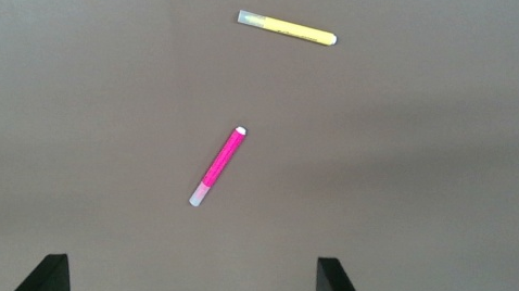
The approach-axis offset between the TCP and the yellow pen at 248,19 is 0.41 meters.
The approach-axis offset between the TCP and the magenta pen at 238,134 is 0.43 meters.
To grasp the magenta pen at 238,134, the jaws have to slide right.
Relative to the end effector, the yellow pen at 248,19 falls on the right.
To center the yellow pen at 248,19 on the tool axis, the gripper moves 0.04 meters right and 0.14 meters up.
